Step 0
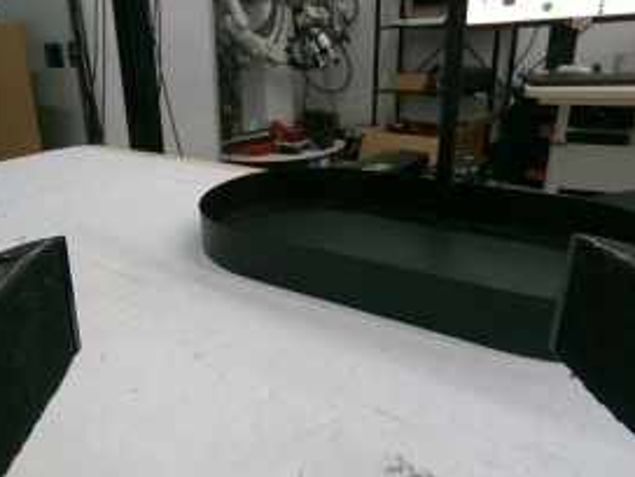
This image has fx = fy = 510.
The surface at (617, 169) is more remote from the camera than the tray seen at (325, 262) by one hundred forty-eight centimetres.
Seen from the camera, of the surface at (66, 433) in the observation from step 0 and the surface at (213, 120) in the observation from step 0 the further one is the surface at (213, 120) in the observation from step 0.
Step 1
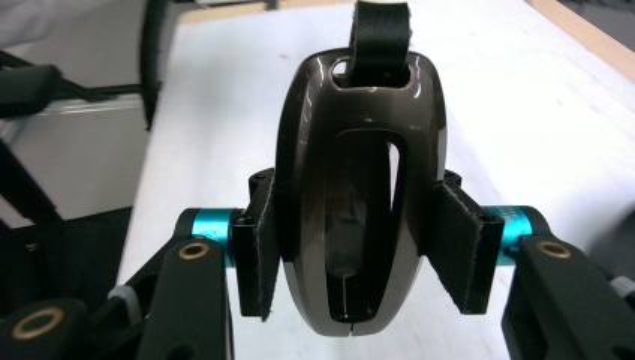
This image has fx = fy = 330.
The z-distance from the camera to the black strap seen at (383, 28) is seven centimetres.
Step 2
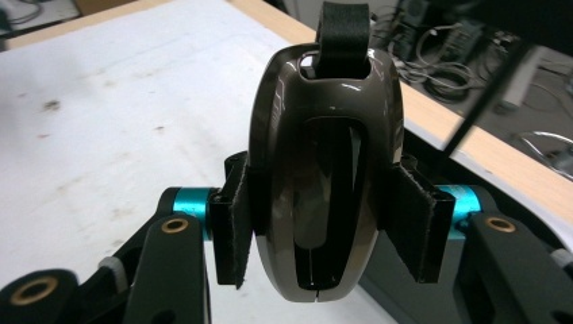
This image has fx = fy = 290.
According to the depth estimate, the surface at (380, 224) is nine centimetres from the camera.
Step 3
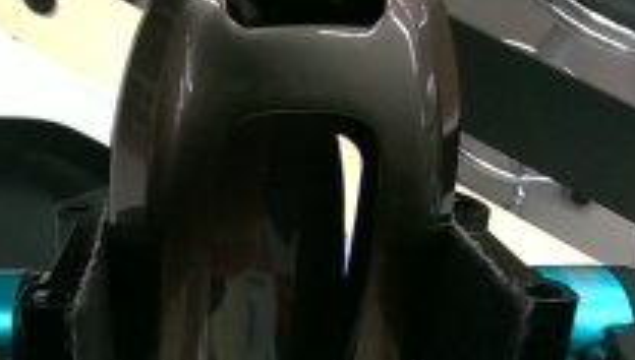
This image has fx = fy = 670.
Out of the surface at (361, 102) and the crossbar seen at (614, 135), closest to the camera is the surface at (361, 102).
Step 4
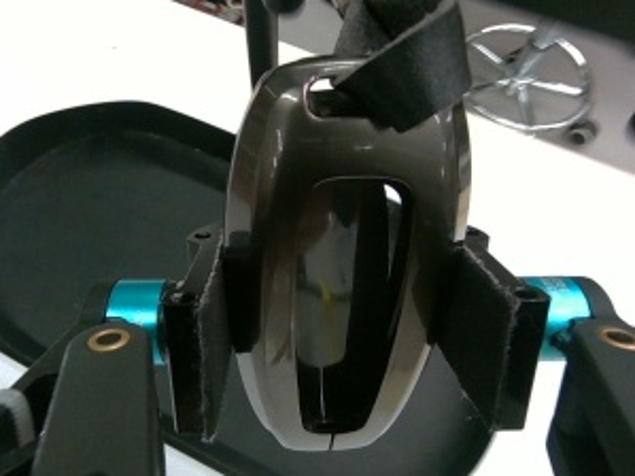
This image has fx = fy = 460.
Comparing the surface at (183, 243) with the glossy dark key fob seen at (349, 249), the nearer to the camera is the glossy dark key fob seen at (349, 249).
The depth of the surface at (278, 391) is nine centimetres.
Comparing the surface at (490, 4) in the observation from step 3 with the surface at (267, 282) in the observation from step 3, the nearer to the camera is the surface at (267, 282) in the observation from step 3.
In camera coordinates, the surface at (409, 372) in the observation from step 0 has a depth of twenty-two centimetres.
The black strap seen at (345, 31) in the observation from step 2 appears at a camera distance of seven centimetres.
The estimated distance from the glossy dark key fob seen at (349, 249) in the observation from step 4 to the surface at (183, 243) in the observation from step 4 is twenty centimetres.
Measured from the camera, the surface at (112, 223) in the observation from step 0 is thirty-nine centimetres away.
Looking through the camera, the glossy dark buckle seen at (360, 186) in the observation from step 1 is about nine centimetres away.
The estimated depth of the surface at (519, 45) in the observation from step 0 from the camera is two hundred ninety-eight centimetres.
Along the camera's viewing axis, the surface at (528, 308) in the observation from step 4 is seven centimetres out.
